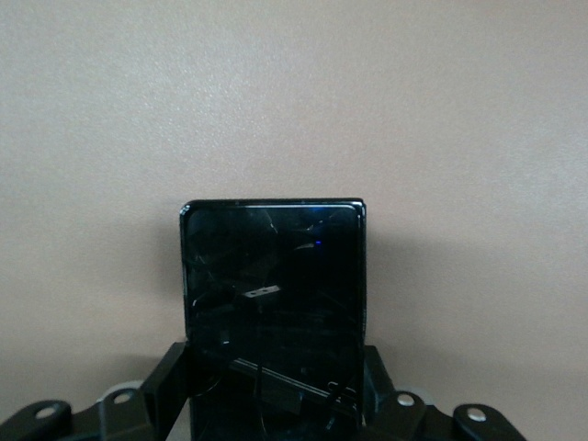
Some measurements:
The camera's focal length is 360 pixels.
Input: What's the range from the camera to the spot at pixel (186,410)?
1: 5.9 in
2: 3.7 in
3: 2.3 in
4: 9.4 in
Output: 1
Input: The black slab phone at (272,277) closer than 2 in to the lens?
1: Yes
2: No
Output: 2
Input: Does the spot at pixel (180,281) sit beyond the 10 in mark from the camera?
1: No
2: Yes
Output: 1
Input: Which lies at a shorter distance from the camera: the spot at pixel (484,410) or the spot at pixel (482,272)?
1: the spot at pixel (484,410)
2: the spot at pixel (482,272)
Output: 1
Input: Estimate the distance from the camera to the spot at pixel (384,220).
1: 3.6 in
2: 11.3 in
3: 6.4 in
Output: 3
